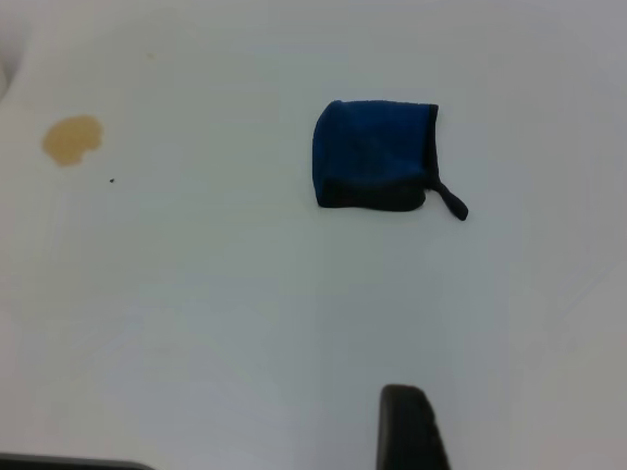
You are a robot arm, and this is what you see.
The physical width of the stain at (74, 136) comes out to 56mm.
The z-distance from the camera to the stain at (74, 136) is 626mm.
